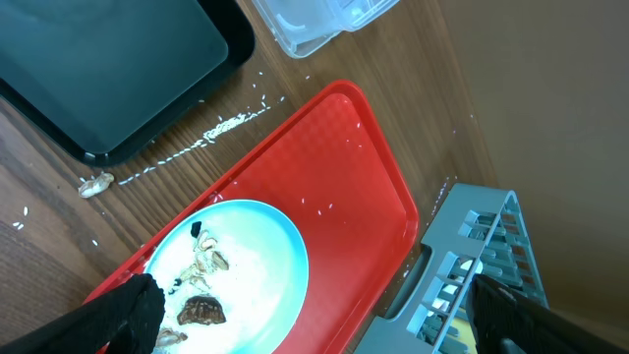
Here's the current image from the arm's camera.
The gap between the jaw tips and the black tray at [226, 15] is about 28.9 centimetres.
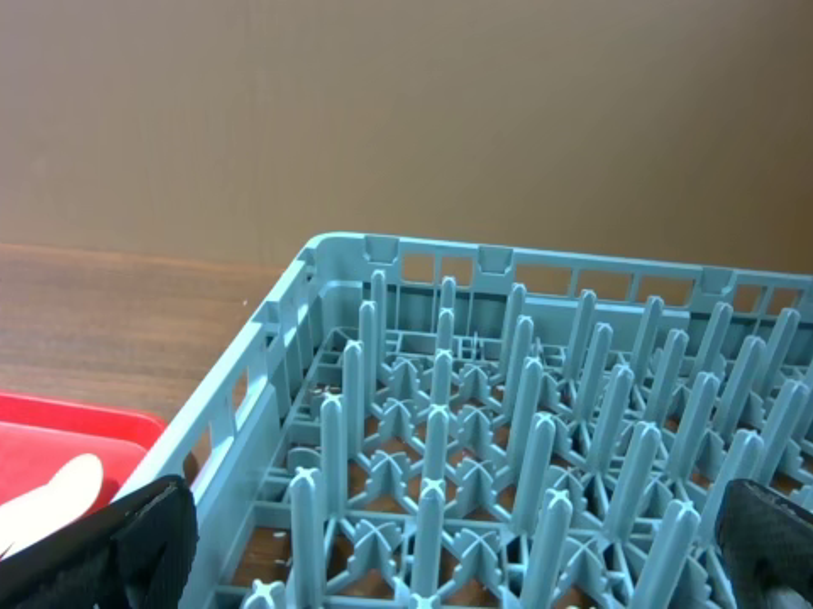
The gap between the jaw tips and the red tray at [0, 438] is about 38.3 centimetres.
